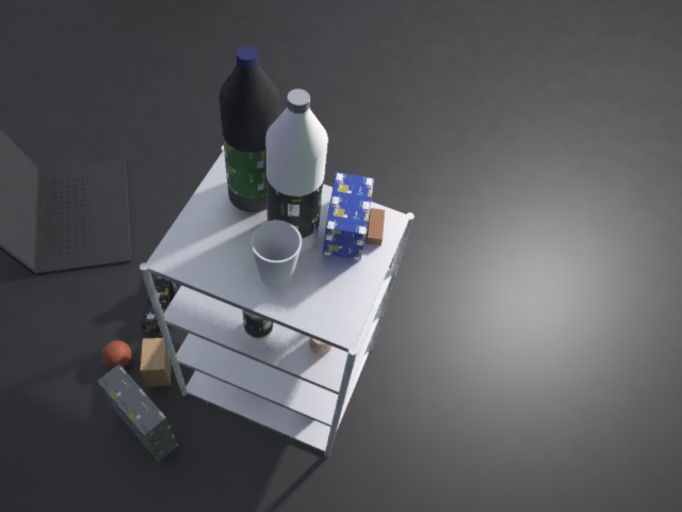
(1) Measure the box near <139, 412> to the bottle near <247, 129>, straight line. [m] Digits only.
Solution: 0.67
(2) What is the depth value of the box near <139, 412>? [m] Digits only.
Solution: 1.30
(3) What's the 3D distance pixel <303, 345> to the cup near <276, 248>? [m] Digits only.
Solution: 0.24
